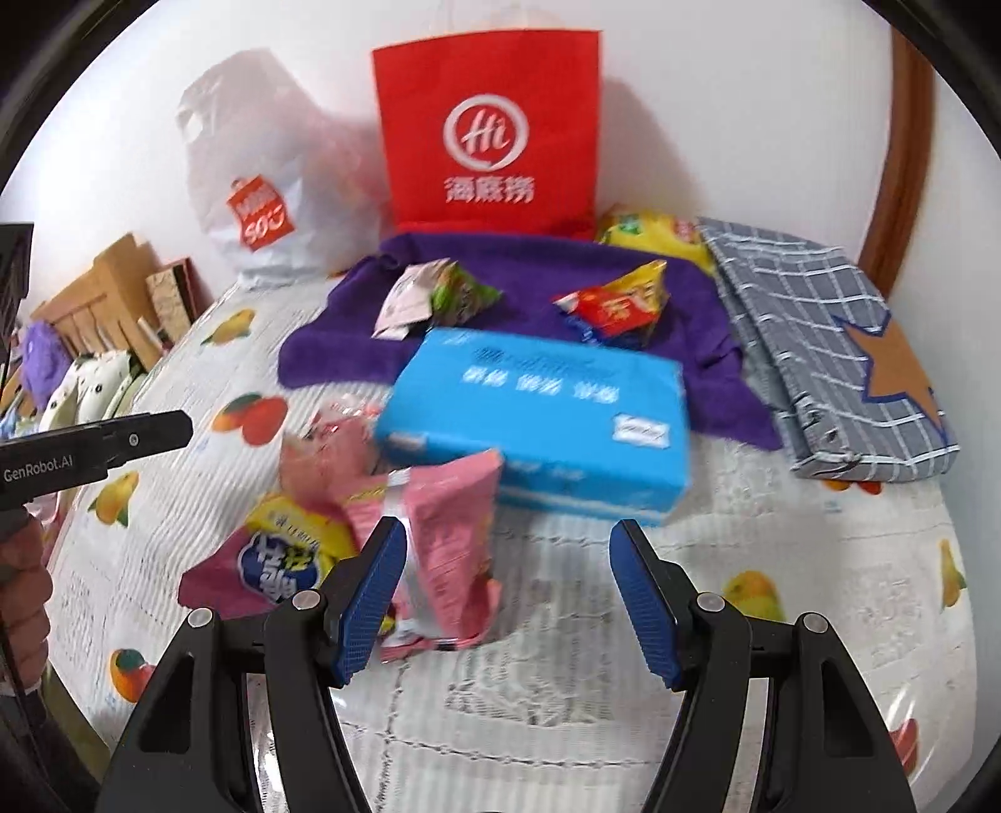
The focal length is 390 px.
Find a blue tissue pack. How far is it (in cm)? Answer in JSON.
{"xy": [589, 427], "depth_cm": 17.6}
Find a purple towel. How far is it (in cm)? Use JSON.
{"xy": [533, 272], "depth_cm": 38.2}
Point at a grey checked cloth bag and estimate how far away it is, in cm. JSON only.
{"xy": [829, 357], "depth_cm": 26.5}
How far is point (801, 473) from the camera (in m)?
0.21
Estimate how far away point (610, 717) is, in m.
0.13
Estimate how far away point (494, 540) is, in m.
0.20
